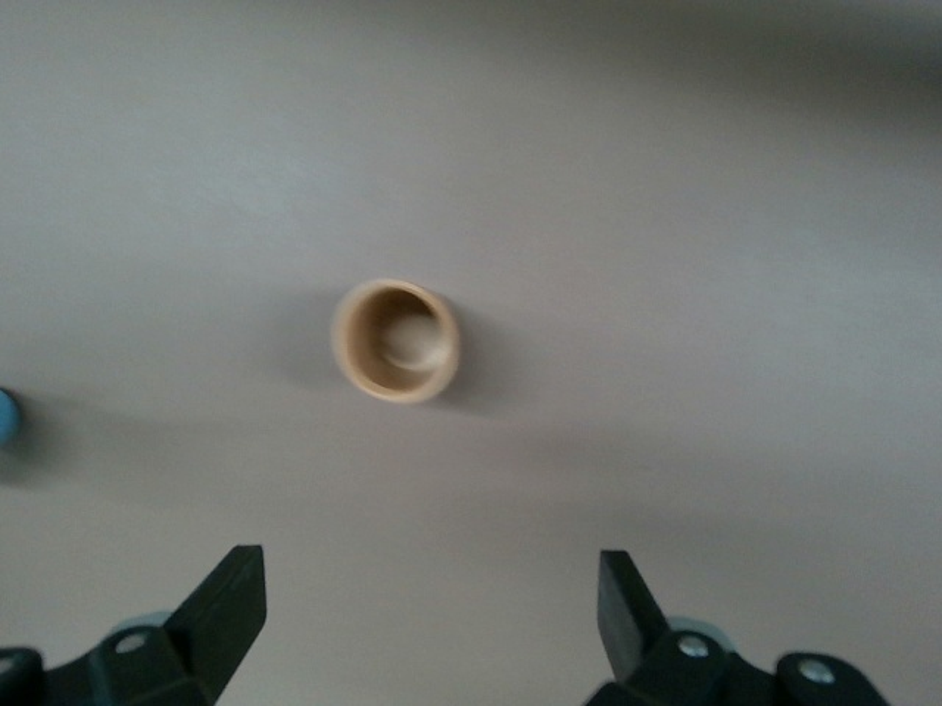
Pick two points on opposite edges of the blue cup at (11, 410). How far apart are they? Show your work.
Physical span ≈ 4.5 cm
Edges: (11, 391), (11, 441)
Span in the image = 441 − 391 = 50 px
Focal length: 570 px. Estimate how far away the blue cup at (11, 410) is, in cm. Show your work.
Distance = focal length × physical span ÷ span in the image = 570 × 4.5 ÷ 50 = 51.3 cm
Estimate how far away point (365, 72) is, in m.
0.483
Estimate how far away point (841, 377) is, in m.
0.516
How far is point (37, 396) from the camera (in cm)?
50.9
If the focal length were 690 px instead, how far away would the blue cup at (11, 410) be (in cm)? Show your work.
Distance = focal length × physical span ÷ span in the image = 690 × 4.5 ÷ 50 = 62.1 cm
